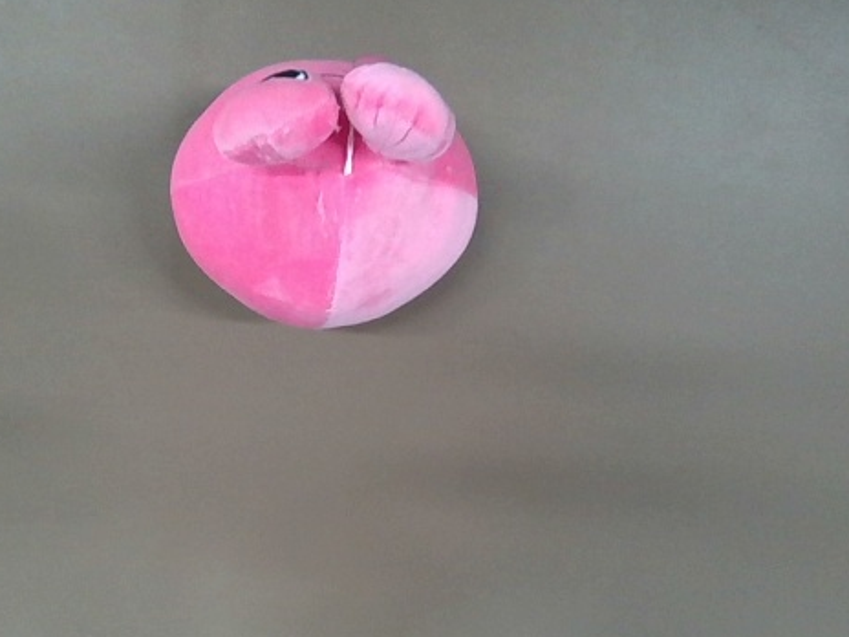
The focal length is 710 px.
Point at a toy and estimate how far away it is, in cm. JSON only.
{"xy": [322, 176], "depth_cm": 36.0}
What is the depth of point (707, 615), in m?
0.634
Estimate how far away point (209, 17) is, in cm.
46.4
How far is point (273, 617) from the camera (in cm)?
62.6
